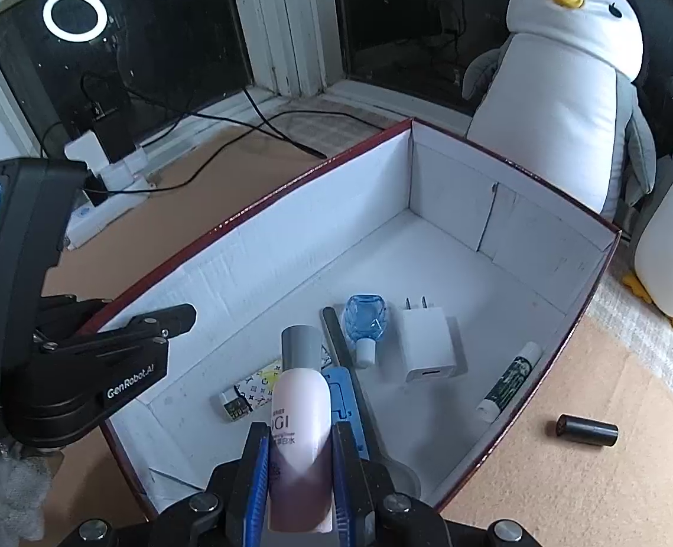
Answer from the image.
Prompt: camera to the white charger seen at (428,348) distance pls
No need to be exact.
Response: 0.24 meters

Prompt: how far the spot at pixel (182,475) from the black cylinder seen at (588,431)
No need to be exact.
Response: 0.28 meters

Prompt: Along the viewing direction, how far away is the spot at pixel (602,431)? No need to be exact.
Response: 0.19 meters

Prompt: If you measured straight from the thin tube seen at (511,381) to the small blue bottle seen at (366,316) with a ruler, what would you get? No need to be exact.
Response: 0.12 meters

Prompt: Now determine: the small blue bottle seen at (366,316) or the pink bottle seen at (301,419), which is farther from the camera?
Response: the small blue bottle

